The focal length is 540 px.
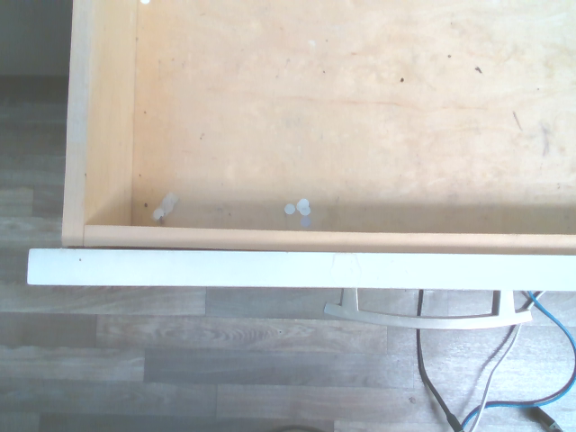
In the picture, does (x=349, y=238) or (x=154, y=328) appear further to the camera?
(x=154, y=328)

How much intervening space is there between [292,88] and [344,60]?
4.4 cm

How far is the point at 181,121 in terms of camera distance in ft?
1.351

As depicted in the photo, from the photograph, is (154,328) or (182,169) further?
(154,328)

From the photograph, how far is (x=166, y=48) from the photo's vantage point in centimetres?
41.6

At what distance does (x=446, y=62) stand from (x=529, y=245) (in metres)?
0.166

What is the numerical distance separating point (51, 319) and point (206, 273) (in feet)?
3.072

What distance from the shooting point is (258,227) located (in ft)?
1.331

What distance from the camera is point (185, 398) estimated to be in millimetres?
1094

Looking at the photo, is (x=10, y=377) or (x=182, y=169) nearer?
(x=182, y=169)

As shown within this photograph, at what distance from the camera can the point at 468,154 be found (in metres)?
0.412

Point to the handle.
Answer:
(428, 322)

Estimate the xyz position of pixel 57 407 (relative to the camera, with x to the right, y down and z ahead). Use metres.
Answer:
(-0.463, 0.392, 1.100)

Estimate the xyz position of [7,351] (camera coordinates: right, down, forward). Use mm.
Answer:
(-567, 283, 1110)

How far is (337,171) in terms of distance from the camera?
0.410 meters

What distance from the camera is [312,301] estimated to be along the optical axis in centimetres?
110.4

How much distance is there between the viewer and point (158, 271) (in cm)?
30.1

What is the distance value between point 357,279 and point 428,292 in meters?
0.848
